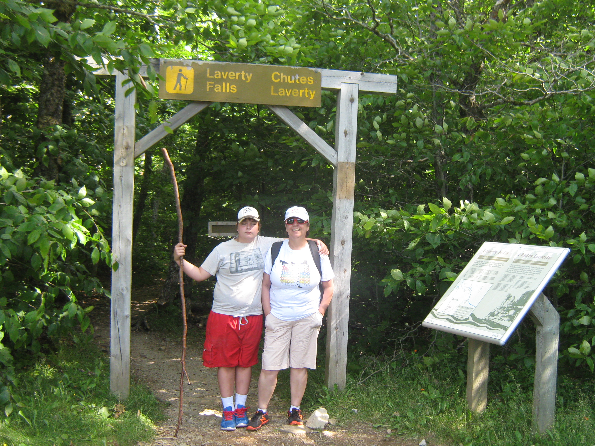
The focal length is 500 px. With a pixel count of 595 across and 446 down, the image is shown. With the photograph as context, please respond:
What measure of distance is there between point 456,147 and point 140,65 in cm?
319

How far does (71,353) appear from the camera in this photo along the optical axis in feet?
17.3

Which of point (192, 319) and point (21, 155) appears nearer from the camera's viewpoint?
point (21, 155)

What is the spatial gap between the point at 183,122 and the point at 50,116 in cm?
162

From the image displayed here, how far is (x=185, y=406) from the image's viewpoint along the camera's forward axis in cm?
463

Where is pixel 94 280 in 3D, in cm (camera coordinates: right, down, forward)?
(-178, 50, 438)

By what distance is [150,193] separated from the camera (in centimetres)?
1183

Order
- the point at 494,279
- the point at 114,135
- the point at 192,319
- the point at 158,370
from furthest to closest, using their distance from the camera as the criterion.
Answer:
the point at 192,319 > the point at 158,370 > the point at 114,135 > the point at 494,279

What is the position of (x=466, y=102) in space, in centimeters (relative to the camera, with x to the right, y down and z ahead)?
(192, -137, 572)

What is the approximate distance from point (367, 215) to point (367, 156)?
778 mm

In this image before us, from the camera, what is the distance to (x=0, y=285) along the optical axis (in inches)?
142

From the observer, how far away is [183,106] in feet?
27.7

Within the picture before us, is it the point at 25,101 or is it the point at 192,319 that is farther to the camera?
the point at 192,319

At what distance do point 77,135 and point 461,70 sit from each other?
12.9 feet

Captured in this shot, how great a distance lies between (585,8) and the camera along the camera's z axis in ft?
19.7

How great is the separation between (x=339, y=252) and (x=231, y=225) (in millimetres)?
1002

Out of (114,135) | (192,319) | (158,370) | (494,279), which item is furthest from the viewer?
(192,319)

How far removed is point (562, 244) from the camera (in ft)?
13.4

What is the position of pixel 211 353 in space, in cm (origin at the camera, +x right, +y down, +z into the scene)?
(-68, 104, 398)

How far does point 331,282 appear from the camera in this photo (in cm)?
413

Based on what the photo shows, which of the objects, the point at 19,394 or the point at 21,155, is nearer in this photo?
the point at 19,394

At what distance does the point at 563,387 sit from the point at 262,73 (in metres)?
3.64

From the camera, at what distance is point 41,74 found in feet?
18.1
